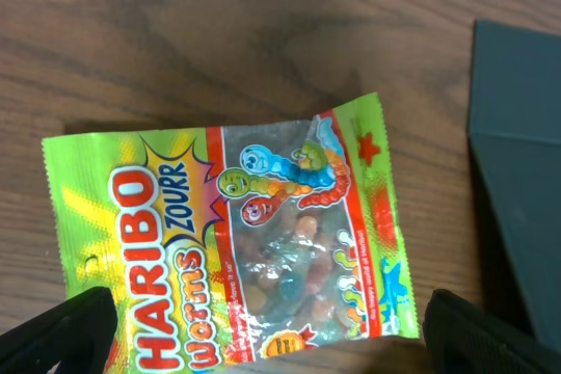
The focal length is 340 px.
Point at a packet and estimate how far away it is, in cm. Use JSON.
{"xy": [229, 222], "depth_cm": 18.0}
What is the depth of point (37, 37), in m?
0.18
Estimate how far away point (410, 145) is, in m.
0.22
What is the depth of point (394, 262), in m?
0.20
